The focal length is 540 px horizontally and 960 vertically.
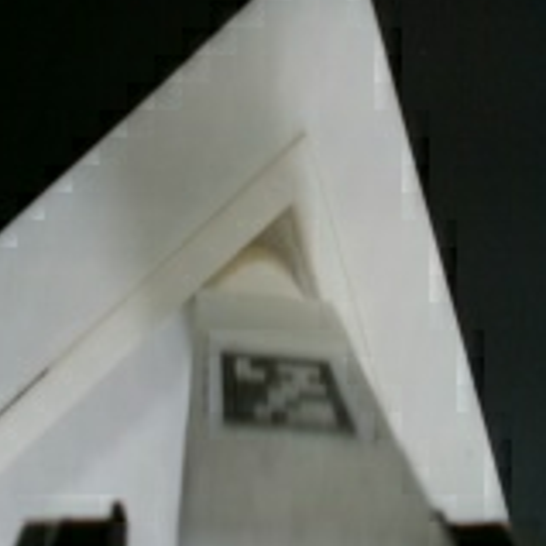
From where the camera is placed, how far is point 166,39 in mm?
149

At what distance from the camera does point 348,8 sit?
0.425 feet

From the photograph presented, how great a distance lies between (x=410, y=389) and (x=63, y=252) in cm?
8.7

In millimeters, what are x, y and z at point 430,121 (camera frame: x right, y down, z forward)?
(45, -24, 158)

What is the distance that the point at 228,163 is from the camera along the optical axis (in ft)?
0.427

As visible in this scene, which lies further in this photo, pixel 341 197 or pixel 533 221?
pixel 533 221

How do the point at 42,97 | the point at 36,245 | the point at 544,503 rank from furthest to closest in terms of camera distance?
1. the point at 544,503
2. the point at 42,97
3. the point at 36,245

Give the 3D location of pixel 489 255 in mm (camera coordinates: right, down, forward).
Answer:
(63, -3, 164)

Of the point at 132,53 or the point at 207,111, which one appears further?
the point at 132,53

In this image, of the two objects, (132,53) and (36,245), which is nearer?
(36,245)

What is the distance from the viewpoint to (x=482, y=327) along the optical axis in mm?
166

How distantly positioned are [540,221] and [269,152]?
86mm

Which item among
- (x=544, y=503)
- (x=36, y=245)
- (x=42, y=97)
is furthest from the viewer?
(x=544, y=503)

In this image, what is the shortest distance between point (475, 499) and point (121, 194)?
9.9cm

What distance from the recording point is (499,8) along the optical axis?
0.518 feet

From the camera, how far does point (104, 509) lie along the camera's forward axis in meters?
0.159

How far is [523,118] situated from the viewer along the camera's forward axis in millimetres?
161

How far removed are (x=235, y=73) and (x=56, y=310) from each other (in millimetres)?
54

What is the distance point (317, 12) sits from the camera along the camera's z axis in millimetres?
129

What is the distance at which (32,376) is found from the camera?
0.425 ft

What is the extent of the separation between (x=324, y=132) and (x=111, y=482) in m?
0.085

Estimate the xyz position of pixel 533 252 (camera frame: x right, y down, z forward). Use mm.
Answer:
(77, -3, 165)

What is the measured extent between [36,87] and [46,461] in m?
0.061
